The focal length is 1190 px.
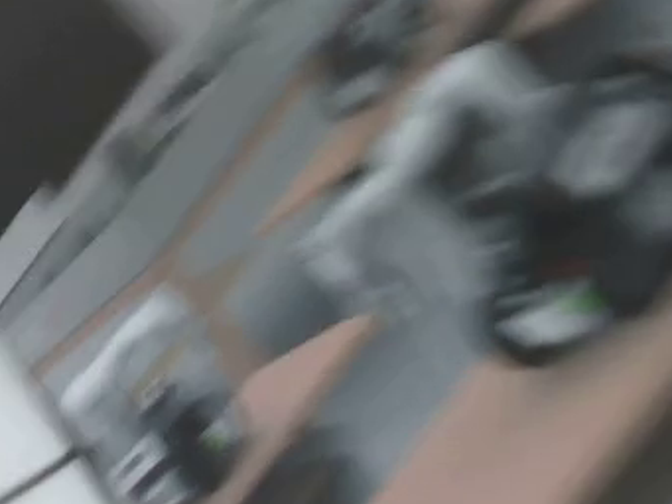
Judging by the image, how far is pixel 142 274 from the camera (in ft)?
0.999

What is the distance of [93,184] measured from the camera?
1.023 feet

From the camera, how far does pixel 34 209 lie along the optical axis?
30.9 centimetres

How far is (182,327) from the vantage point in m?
0.301

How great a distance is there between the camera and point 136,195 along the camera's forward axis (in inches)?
12.24

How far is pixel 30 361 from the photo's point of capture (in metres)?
0.294

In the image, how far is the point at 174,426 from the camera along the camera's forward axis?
11.49 inches

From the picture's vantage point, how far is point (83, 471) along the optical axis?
28.5 cm
